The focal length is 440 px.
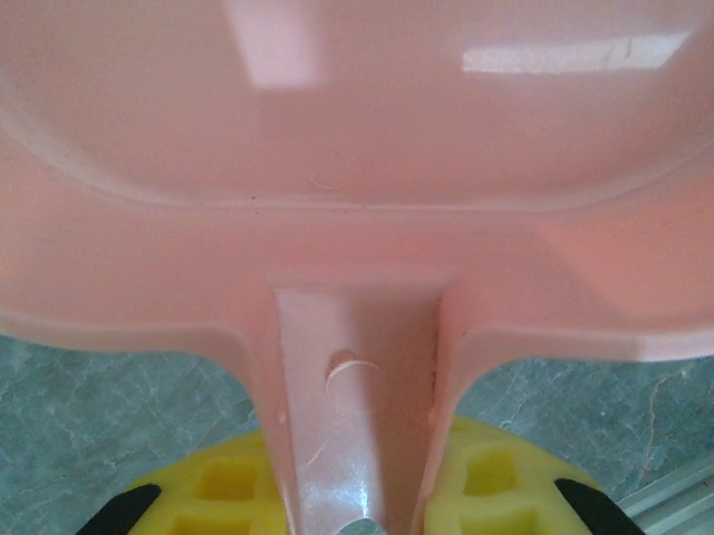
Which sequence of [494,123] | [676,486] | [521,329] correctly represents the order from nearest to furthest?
[521,329], [494,123], [676,486]

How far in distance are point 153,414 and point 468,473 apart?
0.319 metres

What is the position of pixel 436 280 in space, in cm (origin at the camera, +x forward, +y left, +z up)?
(5.7, -1.1, -0.2)

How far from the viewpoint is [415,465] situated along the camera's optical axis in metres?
0.069

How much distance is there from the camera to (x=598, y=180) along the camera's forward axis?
72 millimetres

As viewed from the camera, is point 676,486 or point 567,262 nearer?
point 567,262

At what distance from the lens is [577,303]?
0.176 feet

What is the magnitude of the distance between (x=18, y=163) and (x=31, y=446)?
32.6 centimetres

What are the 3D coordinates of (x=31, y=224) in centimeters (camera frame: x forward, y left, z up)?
(6.8, 5.0, 0.7)

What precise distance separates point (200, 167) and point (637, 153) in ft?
0.244

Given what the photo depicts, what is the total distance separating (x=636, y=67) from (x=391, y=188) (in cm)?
4.3

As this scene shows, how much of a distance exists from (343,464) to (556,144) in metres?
0.064

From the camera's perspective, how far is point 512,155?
0.243 ft

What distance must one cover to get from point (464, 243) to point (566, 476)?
0.117 feet

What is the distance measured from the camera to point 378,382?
0.207 feet

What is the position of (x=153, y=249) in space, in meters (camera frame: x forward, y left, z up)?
(0.065, 0.030, 0.003)

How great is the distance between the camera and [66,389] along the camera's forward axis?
318 mm

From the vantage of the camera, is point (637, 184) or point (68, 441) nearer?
point (637, 184)

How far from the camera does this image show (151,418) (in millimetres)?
327

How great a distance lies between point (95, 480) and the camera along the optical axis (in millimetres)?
315

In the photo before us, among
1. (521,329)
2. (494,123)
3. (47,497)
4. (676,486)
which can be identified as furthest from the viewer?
(676,486)

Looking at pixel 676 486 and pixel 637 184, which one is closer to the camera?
pixel 637 184

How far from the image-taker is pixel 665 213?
65 millimetres
